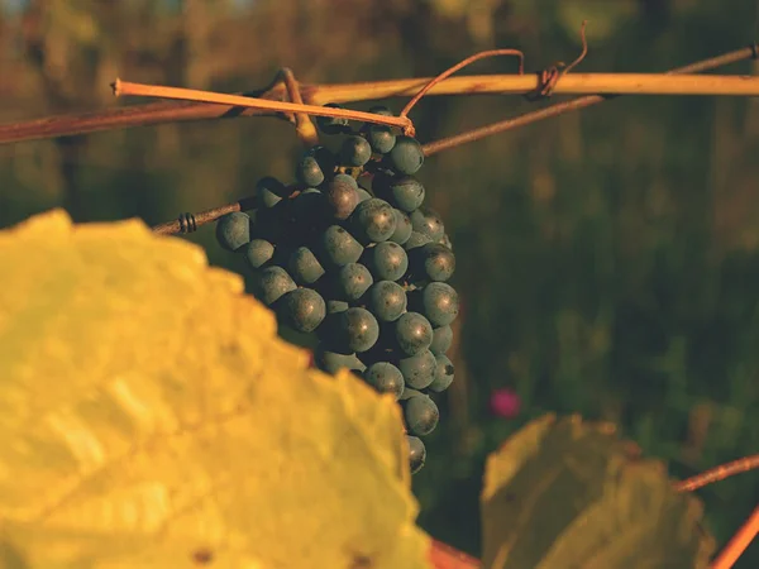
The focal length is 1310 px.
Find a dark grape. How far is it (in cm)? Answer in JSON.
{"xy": [337, 362], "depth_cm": 39.2}
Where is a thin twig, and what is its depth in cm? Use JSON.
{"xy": [254, 104], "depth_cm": 35.9}
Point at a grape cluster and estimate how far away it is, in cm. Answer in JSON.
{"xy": [358, 264], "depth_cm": 39.0}
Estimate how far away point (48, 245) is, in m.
0.275
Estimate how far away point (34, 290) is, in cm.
27.4
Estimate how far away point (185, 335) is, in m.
0.279
